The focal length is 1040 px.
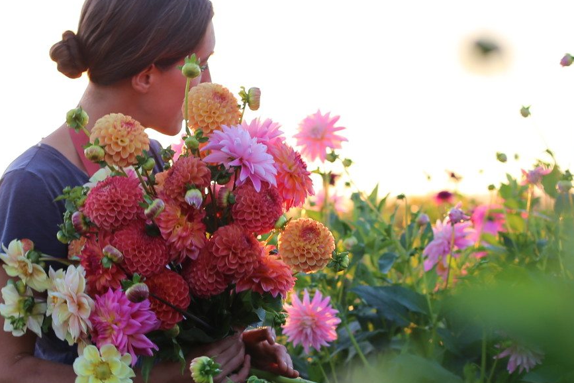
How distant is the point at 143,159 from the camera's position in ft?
5.23

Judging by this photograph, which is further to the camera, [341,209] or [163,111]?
[341,209]

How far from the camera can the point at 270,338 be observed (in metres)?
1.89

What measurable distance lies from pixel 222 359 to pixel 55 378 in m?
0.29

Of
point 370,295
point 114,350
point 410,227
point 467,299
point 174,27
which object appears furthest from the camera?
point 410,227

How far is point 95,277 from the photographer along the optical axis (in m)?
1.52

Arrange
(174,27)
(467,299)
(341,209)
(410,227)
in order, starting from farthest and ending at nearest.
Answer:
(341,209) > (410,227) > (174,27) > (467,299)

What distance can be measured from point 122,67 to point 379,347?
99cm

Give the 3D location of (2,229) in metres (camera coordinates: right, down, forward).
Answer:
(-0.49, 0.06, 1.76)

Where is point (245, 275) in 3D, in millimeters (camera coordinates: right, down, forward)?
(-64, 130, 1608)

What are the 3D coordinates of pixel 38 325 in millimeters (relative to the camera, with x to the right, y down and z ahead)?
(-388, 208, 1593)

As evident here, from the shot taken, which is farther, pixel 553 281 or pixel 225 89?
pixel 225 89

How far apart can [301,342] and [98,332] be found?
31.4 inches

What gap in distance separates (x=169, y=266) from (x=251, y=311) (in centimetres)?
19

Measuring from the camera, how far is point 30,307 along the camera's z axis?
5.21 feet

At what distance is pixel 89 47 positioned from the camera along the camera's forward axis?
1.98 metres

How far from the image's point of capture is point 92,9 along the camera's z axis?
200cm

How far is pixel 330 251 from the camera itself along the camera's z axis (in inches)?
66.3

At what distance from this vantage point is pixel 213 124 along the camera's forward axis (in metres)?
1.62

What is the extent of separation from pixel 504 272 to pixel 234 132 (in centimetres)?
124

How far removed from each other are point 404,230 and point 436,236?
307 mm

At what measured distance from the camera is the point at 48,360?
173 centimetres

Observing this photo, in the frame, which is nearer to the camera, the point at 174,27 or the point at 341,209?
the point at 174,27
